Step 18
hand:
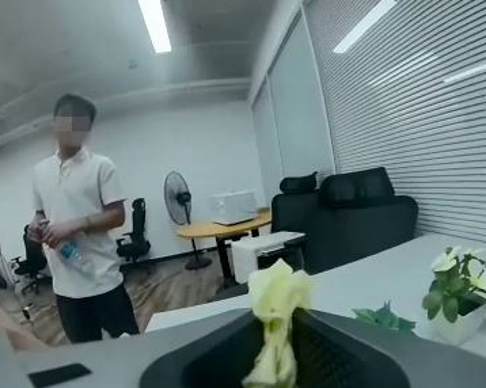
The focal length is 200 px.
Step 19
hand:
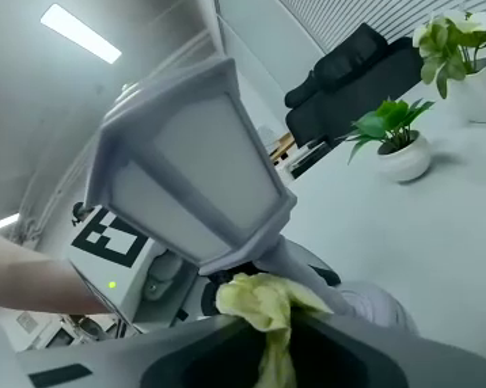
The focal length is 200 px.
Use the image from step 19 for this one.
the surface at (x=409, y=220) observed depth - 15 cm
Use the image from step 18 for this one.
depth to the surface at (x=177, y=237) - 335 cm
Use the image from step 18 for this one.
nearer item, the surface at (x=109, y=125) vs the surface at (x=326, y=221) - the surface at (x=326, y=221)
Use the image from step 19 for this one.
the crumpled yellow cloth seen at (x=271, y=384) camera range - 6 cm
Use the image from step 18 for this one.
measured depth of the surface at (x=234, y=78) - 321 cm
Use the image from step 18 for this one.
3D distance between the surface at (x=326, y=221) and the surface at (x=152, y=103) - 358 cm
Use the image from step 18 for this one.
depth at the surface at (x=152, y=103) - 338 cm
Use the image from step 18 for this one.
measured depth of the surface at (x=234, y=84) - 326 cm
